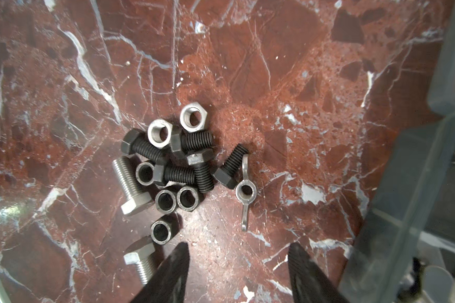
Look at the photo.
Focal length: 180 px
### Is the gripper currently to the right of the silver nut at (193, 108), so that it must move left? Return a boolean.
True

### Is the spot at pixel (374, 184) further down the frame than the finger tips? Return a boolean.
False.

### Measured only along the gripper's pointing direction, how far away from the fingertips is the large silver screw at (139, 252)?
3.6 centimetres.

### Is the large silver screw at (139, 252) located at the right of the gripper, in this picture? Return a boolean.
False

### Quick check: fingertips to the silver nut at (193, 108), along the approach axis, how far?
9.1 centimetres.

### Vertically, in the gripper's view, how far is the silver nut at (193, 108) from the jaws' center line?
Up: 4.9 centimetres.

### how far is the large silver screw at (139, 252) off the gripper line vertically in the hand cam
Down: 5.2 centimetres.

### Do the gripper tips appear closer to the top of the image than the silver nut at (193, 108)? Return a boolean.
False.

